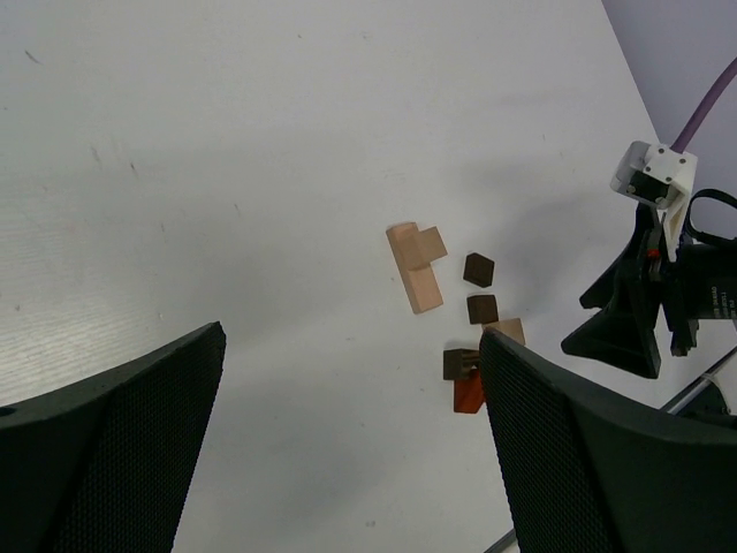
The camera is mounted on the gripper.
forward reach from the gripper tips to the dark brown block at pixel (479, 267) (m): 0.243
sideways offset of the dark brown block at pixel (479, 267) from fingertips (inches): right 4.9
